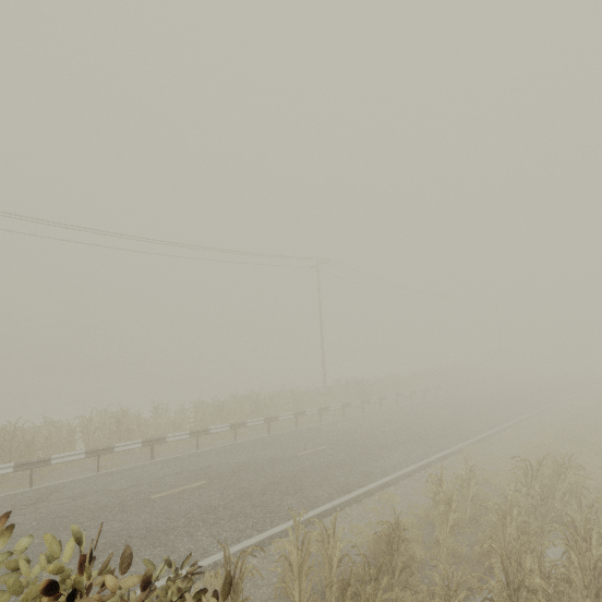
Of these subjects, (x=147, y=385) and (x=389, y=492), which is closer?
(x=389, y=492)

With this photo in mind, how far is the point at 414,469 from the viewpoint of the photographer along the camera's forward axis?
12711 mm

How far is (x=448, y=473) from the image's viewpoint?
1252 cm

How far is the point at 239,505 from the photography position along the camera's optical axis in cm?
952

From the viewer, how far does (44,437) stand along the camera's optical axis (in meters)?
13.5

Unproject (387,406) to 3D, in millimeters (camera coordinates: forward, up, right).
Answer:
(25426, -7805, 6312)

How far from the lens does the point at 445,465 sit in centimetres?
1348

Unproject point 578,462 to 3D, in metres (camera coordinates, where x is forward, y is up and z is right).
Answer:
(13.54, -6.30, 10.68)

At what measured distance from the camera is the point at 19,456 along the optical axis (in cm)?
1233

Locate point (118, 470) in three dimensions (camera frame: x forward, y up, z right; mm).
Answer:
(12302, -6254, -6699)

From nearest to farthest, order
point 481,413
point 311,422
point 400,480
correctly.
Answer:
point 400,480 < point 311,422 < point 481,413

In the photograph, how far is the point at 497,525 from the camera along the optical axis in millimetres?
7505

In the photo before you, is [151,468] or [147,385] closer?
[151,468]

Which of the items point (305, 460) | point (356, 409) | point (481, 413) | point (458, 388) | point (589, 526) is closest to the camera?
point (589, 526)

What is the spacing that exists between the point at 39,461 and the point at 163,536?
6.40 metres

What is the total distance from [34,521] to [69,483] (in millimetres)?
2797

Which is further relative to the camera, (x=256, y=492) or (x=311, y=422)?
(x=311, y=422)
